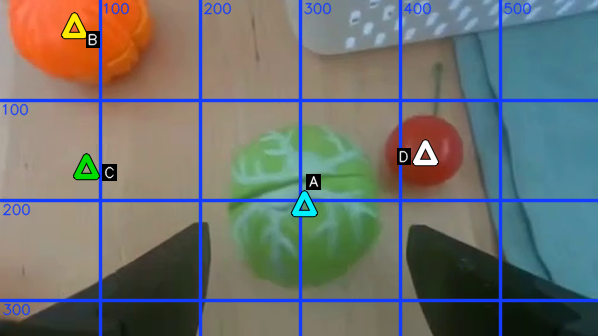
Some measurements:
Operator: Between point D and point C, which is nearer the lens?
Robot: It looks like point D is nearer.
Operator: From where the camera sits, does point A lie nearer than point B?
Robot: yes
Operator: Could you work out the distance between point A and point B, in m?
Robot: Somewhere around 0.109 metres.
